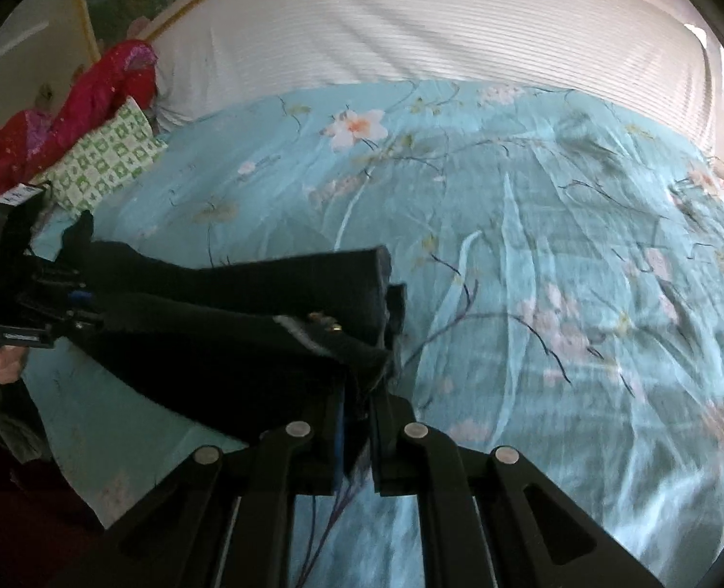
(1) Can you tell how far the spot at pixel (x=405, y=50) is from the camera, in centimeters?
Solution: 36 centimeters
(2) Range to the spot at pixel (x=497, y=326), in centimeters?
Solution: 16 centimeters
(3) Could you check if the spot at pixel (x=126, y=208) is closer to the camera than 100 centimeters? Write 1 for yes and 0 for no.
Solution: 1
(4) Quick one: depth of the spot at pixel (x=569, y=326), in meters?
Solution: 0.15 meters
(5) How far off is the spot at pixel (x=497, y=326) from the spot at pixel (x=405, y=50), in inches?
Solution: 18 inches
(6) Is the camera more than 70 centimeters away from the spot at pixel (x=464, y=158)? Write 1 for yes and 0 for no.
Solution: 0
